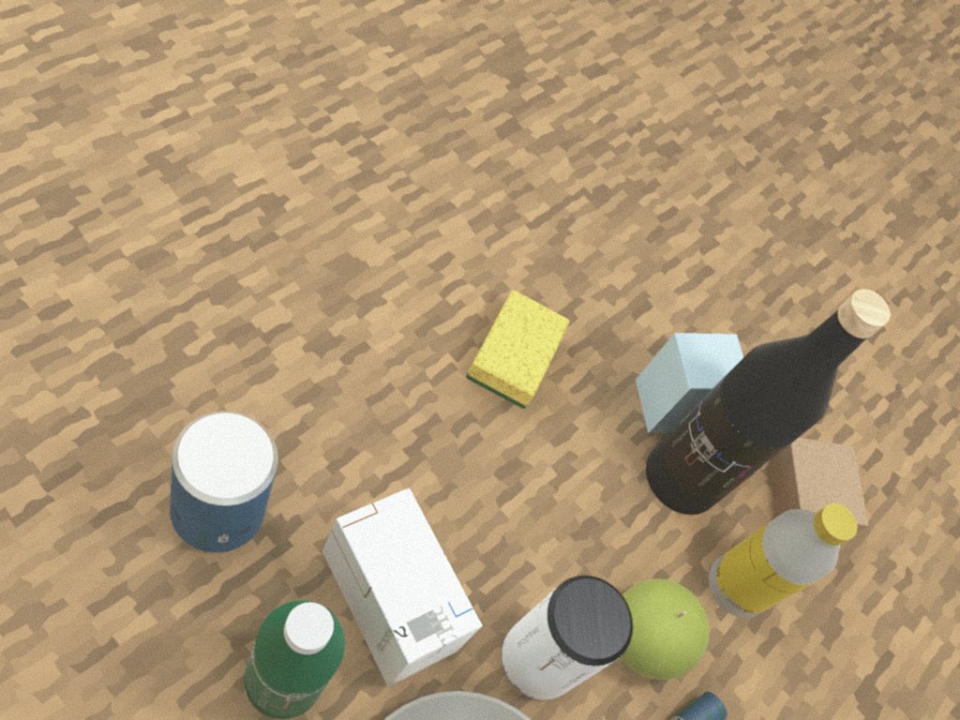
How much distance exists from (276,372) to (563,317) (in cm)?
27.6

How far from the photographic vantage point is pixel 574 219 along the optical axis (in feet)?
3.568

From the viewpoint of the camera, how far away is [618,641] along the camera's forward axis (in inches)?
28.99

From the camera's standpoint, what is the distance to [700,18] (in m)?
1.315

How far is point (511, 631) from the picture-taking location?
827 mm

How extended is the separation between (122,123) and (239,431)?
15.99 inches

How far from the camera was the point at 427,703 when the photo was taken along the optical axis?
30.57 inches

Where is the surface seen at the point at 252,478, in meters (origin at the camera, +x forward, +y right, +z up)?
(0.735, -0.162, -0.085)

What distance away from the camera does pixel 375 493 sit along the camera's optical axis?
0.874 meters

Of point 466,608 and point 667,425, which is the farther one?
point 667,425

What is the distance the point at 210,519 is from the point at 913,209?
0.924 m

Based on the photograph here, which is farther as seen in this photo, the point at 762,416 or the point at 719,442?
the point at 719,442

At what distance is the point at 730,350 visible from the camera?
93.8cm

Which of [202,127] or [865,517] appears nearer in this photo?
[865,517]

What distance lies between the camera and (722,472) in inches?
34.25

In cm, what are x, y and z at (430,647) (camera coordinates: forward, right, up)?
(74.4, -3.6, -20.8)

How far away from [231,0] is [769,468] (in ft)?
2.443
